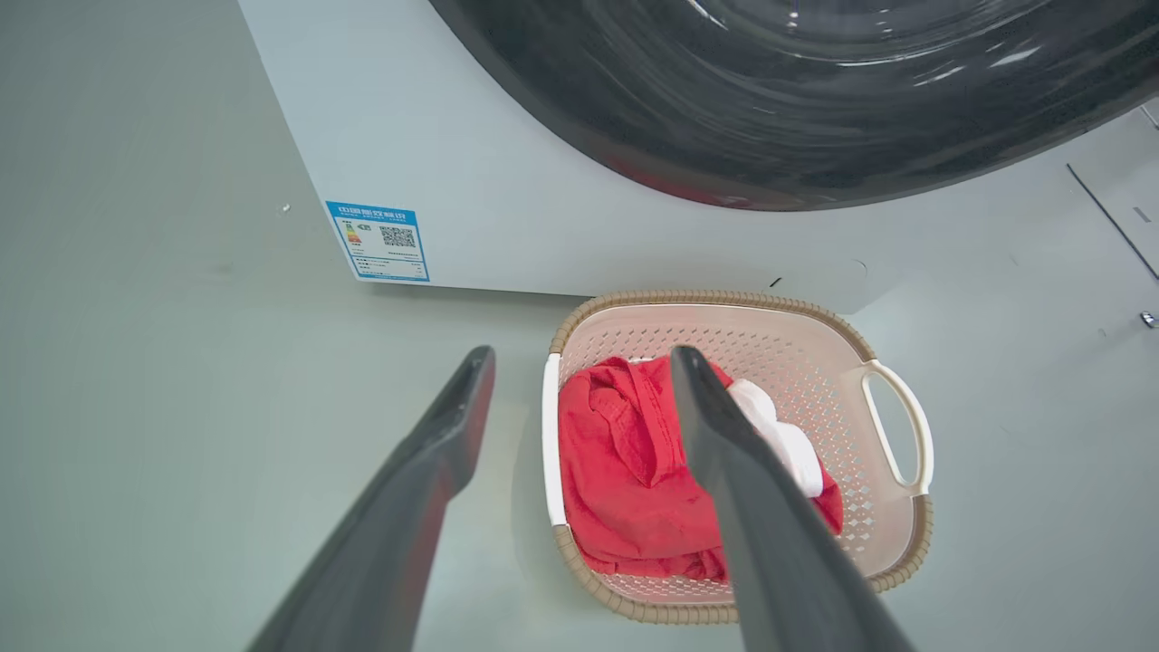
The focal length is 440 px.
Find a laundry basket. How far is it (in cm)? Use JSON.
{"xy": [782, 345], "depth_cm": 42.1}
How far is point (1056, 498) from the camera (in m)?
0.59
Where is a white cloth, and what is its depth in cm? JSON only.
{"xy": [786, 440], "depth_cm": 36.5}
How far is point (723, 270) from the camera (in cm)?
44.6
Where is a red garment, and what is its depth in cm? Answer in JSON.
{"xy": [641, 512], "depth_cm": 35.0}
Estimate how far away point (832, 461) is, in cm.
40.3
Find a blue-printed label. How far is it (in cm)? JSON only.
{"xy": [376, 229], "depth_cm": 38.0}
